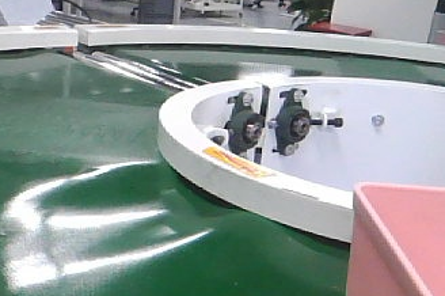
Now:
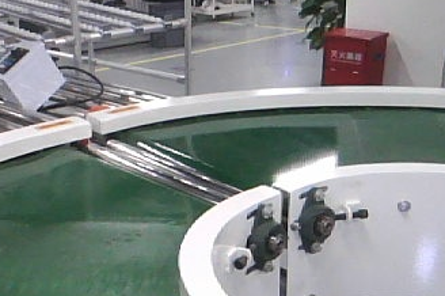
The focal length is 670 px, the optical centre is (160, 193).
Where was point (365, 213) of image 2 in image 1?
[340, 122]
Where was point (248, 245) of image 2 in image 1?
[226, 128]
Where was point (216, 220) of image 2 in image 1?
[196, 95]
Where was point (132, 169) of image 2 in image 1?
[115, 71]
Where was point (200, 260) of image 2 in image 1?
[179, 113]
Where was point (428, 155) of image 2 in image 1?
hidden
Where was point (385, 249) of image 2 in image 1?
[356, 162]
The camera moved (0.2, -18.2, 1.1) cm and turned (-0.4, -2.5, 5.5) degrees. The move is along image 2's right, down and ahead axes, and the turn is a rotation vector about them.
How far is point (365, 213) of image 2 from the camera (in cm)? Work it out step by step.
Same point in image 1: (340, 122)
Lens distortion: small
Without the rotation = (340, 122) rotated by (0.4, 2.5, -5.5) degrees = (364, 98)
Disparity in y = 98 − 213 = -115 px
Pixels from centre = 98 − 193 = -95 px
Depth = (focal length × move down − pixels from centre × move ahead) / disparity = (670 × (-18.2) − (-95) × 1.1) / (-115) = (-12194 − (-104.5)) / (-115) = -12089.5 / (-115) = 105.1 cm
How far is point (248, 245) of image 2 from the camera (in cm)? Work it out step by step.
Same point in image 1: (226, 128)
Lens distortion: small
Without the rotation = (226, 128) rotated by (0.4, 2.5, -5.5) degrees = (249, 115)
Disparity in y = 115 − 245 = -130 px
Pixels from centre = 115 − 193 = -78 px
Depth = (focal length × move down − pixels from centre × move ahead) / disparity = (670 × (-18.2) − (-78) × 1.1) / (-130) = (-12194 − (-85.8)) / (-130) = -12108.2 / (-130) = 93.1 cm
